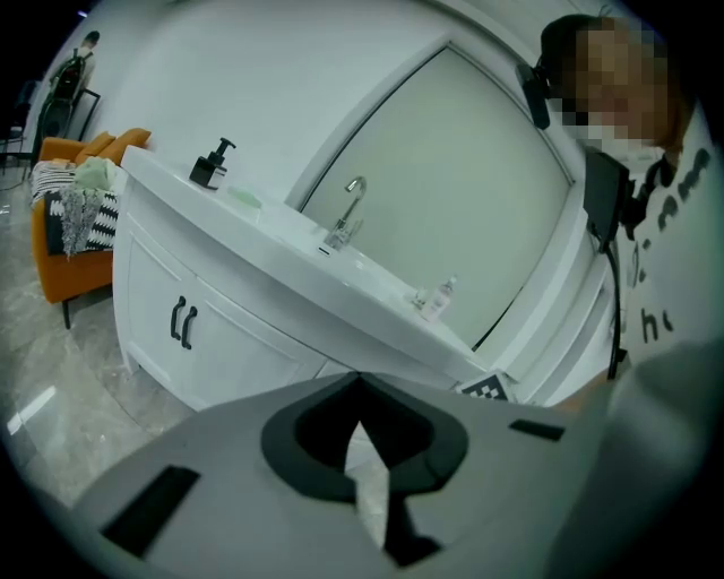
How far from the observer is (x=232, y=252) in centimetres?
23.1

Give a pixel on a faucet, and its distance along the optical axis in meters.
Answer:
(351, 208), 0.598 meters

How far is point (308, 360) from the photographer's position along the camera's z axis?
301 mm

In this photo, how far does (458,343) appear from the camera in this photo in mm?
461

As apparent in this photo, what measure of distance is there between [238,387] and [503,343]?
1514 millimetres

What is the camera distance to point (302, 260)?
213 mm

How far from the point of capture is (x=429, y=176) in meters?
0.809

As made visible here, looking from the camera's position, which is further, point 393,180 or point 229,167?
point 393,180

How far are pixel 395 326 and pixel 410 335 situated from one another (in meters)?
0.031

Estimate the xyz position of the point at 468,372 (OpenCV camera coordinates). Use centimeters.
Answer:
(22.1, 17.1, 29.3)

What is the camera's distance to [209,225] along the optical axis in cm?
18.9

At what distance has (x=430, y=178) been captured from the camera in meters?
0.812

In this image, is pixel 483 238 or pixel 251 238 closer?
pixel 251 238

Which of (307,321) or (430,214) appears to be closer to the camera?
(307,321)

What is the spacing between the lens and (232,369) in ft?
0.991

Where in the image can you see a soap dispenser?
(210, 165)

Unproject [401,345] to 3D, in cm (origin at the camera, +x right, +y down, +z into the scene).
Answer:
(6.5, 9.0, 26.1)

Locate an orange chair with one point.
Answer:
[82,276]

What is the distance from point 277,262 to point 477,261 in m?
1.172

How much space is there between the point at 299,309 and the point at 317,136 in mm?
751
